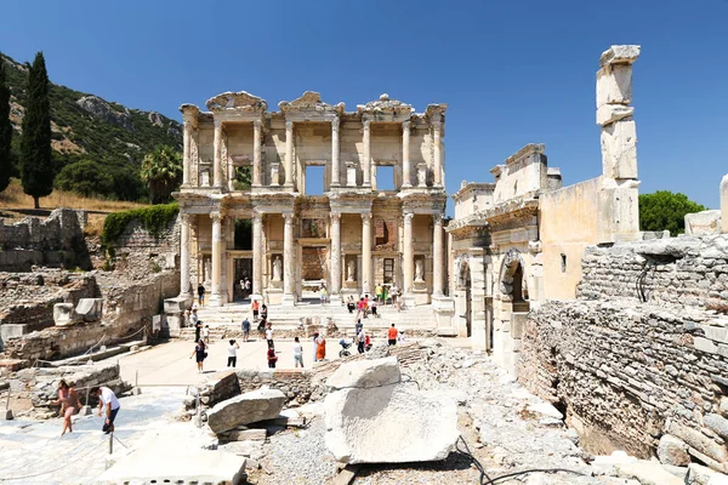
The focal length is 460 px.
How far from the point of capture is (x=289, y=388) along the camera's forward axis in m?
11.8

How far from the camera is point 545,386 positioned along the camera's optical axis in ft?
33.5

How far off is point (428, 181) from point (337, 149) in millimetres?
5909

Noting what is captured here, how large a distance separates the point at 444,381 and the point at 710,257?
8131 millimetres

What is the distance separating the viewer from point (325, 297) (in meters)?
26.9

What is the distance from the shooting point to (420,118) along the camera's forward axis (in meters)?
29.1

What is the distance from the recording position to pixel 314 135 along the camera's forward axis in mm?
29578

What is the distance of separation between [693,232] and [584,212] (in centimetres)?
190

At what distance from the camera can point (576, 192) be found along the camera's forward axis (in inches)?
385

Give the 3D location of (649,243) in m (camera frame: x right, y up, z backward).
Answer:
(4.74, -0.01, -7.68)

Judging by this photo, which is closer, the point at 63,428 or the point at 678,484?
the point at 678,484

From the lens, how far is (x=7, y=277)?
22359mm

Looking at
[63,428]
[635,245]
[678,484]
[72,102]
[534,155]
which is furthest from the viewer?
[72,102]

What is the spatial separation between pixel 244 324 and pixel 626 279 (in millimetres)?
15932

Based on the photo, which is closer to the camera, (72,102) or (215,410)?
(215,410)

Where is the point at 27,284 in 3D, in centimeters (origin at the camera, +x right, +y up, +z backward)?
(-1618, -201, -2225)

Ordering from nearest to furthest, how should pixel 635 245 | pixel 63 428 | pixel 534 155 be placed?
pixel 635 245 < pixel 63 428 < pixel 534 155

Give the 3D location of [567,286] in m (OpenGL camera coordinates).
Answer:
(4.52, -0.98, -10.29)

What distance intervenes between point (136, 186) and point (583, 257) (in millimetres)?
55086

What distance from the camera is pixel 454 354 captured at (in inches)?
579

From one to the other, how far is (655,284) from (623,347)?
3.85 ft

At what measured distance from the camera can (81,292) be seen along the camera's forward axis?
22.4 metres

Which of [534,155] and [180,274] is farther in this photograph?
[180,274]
